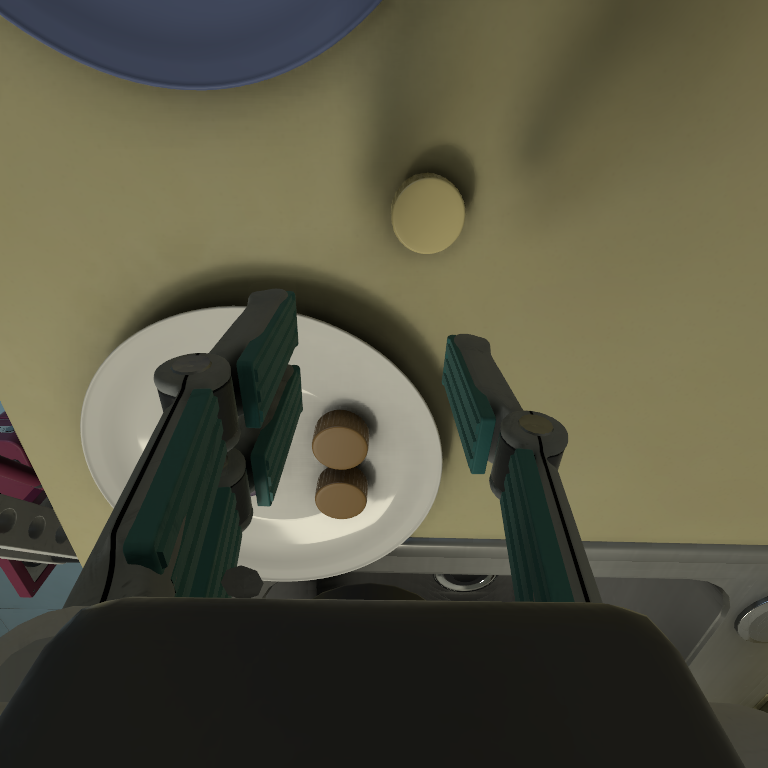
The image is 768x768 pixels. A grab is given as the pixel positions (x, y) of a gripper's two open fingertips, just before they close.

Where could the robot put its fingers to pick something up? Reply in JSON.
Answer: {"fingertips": [[373, 241], [481, 178]]}

